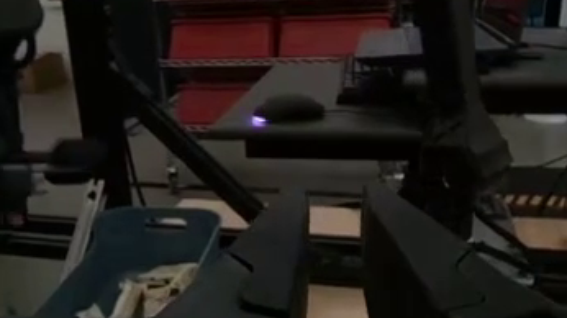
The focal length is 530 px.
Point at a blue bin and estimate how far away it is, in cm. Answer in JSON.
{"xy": [146, 236], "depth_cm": 58.0}
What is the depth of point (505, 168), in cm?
49.6
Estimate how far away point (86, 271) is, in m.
0.533
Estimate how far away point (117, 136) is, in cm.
57.6
